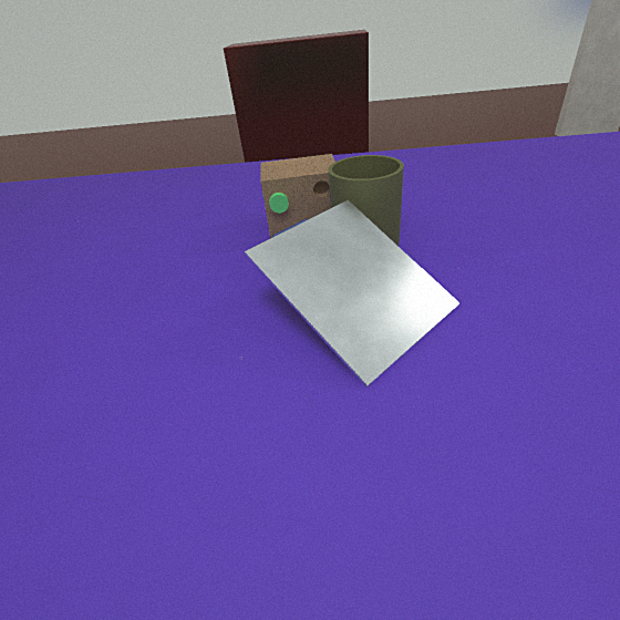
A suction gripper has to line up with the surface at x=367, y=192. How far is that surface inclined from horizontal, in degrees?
90
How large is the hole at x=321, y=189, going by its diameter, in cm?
2
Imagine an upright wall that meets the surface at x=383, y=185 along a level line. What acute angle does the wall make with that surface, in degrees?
0
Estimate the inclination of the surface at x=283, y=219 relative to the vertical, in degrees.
0
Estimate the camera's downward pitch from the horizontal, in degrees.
38
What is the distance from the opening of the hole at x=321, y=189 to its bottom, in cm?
1
